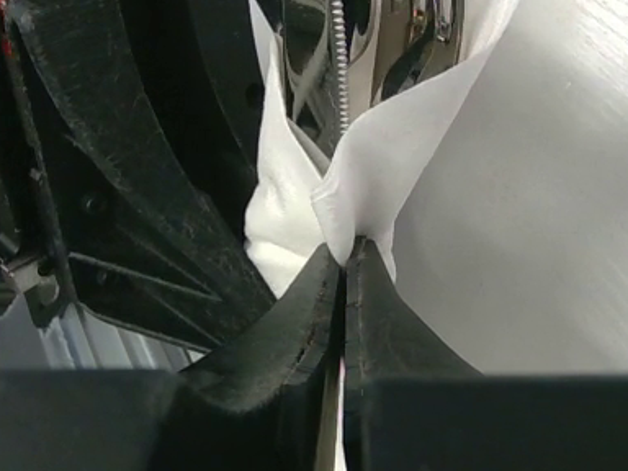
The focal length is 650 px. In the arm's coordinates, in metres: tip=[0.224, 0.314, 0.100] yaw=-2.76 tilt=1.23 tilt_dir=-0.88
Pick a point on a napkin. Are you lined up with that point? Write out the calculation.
Napkin: pixel (373, 200)
Spot straight below the gripper: (509, 274)
Error right in the picture ≈ 0.014 m, ignoring height (the point only appears left of the landing spot because of the viewpoint)
Error up in the picture ≈ 0.010 m
Picture right, in the arm's axes = (cos(yaw), sin(yaw)) = (cos(-2.76), sin(-2.76)) = (-0.928, -0.372)
Picture up, in the arm's axes = (-sin(yaw), cos(yaw)) = (0.372, -0.928)
Move = error right × picture right + error up × picture up = 0.014 × (-0.928, -0.372) + 0.010 × (0.372, -0.928) = (-0.009, -0.014) m
Target = tip + move = (0.224, 0.314) + (-0.009, -0.014) = (0.215, 0.300) m
Length of the move = √((-0.009)² + (-0.014)²) = 0.017 m
Lined up (within 0.02 m)? 0.017 < 0.02, so yes
